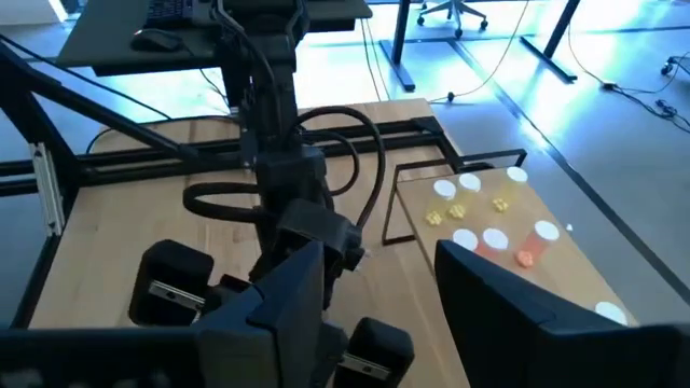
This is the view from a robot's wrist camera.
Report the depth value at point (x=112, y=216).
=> Point (x=112, y=216) sits 601 millimeters from the camera.
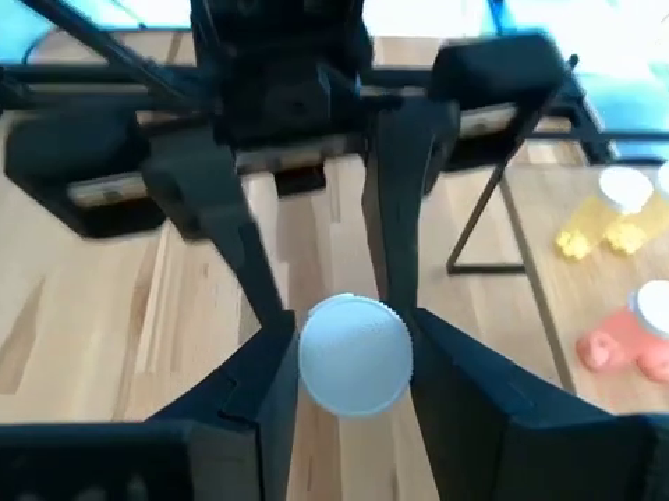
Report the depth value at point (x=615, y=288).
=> Point (x=615, y=288) sits 289 millimeters from the camera.
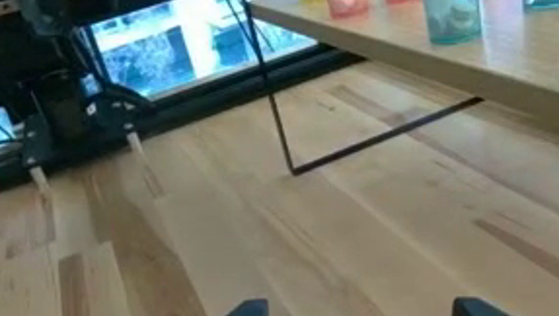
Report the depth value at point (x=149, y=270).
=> Point (x=149, y=270) sits 458 millimeters from the camera.
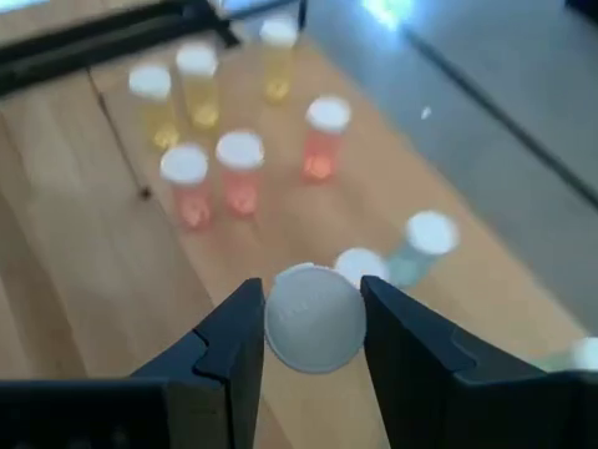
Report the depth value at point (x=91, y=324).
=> Point (x=91, y=324) sits 376 millimeters from the camera.
